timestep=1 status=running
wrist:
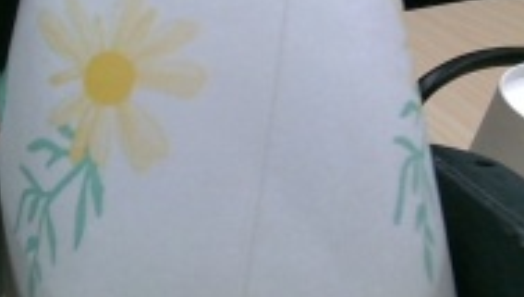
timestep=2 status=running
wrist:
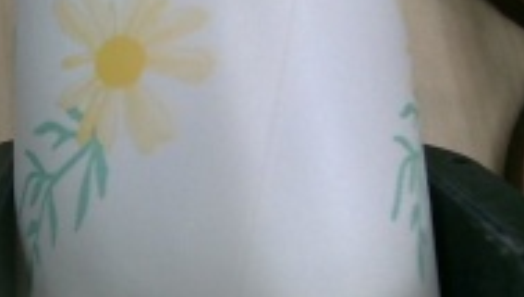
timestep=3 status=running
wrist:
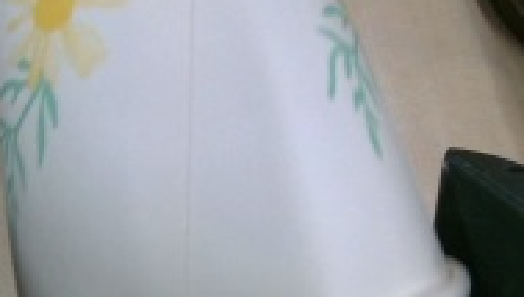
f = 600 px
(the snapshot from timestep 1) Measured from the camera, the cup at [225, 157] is 0.057 m away.
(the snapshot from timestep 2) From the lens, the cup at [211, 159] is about 0.055 m away.
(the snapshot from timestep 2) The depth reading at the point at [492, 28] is 0.199 m.
